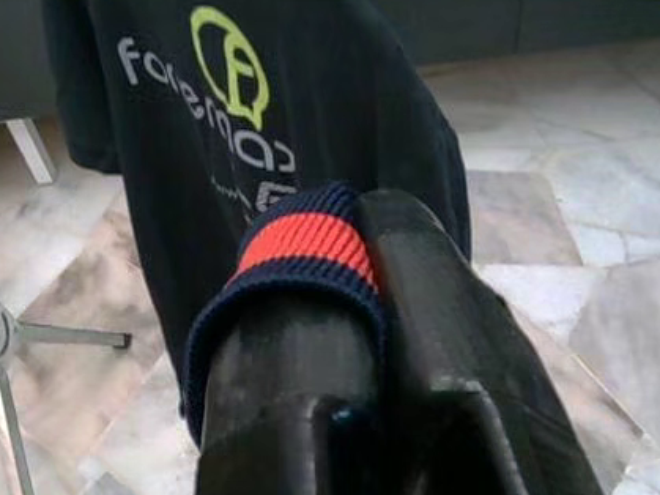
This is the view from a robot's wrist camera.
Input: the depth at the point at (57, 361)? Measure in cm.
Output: The camera is 102.5 centimetres from the point at (57, 361).
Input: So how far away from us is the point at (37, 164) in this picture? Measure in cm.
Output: 134.4 centimetres or so.
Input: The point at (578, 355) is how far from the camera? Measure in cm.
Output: Around 99.0 centimetres.
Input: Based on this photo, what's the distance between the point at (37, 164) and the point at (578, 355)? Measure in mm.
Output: About 1131 millimetres.
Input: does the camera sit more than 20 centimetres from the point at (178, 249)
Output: yes
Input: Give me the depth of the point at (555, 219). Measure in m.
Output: I'd estimate 1.226 metres.
